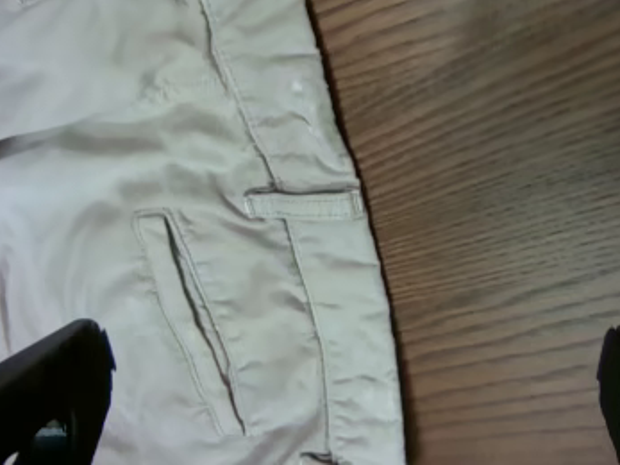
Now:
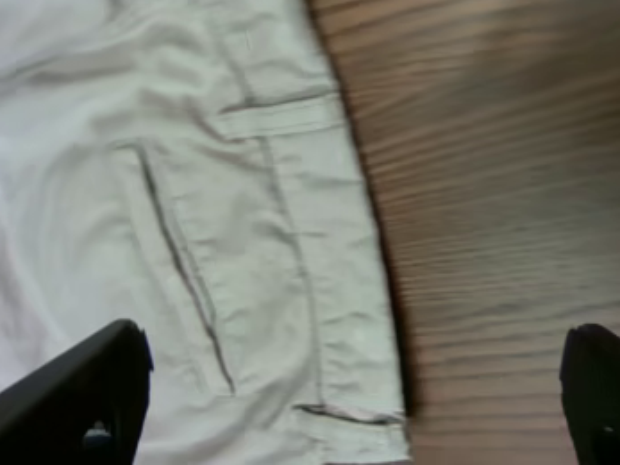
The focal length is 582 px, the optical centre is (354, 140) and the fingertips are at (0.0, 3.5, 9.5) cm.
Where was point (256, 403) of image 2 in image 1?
[265, 443]
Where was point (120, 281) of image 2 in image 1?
[140, 329]
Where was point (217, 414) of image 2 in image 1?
[228, 450]
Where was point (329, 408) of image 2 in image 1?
[335, 458]
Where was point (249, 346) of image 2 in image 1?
[260, 394]
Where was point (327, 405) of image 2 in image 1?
[334, 454]
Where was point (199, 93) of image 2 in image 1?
[223, 171]
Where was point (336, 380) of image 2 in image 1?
[343, 433]
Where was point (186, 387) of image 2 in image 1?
[200, 425]
